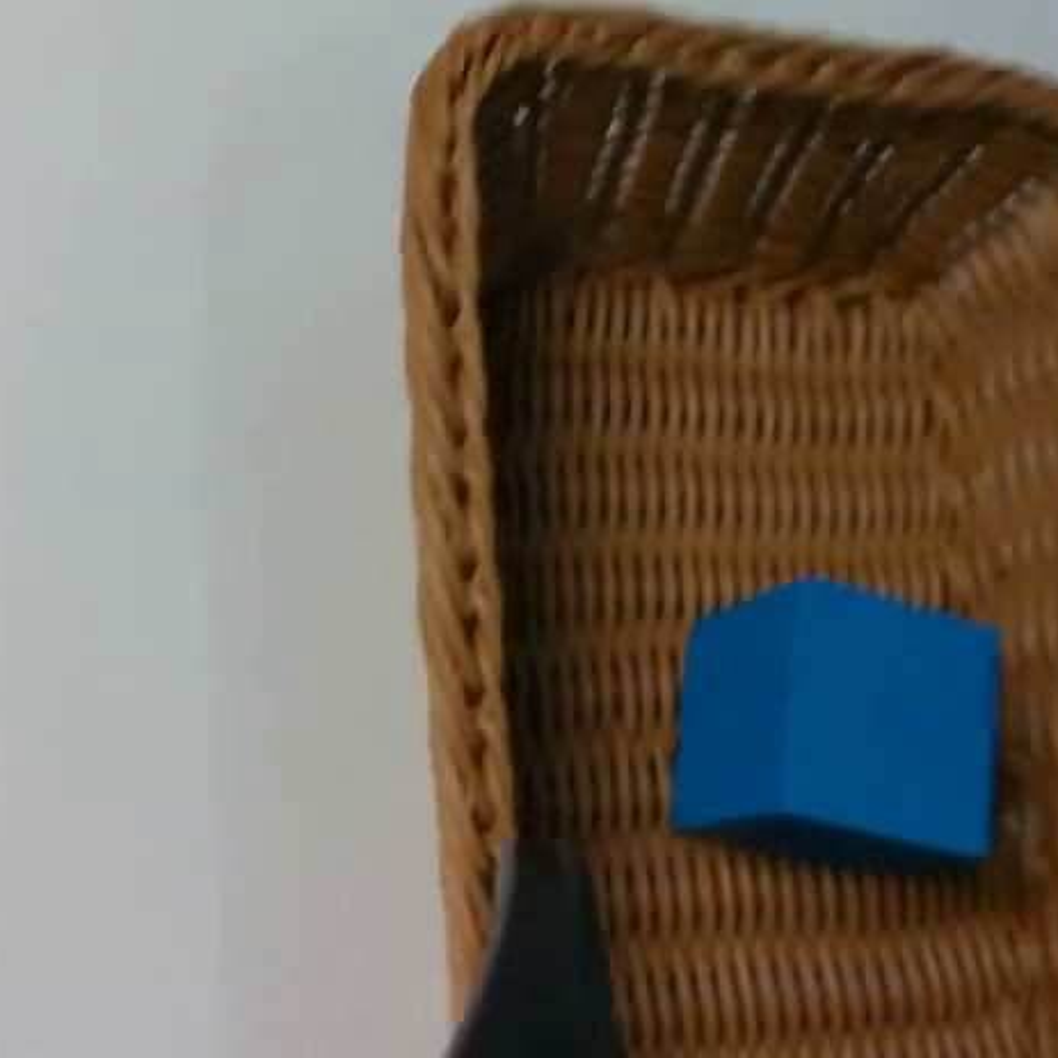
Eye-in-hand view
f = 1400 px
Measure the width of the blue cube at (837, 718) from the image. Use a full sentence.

The estimated width of the blue cube at (837, 718) is 2.9 in.

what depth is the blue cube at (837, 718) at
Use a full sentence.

The blue cube at (837, 718) sits 12.0 in from the camera.

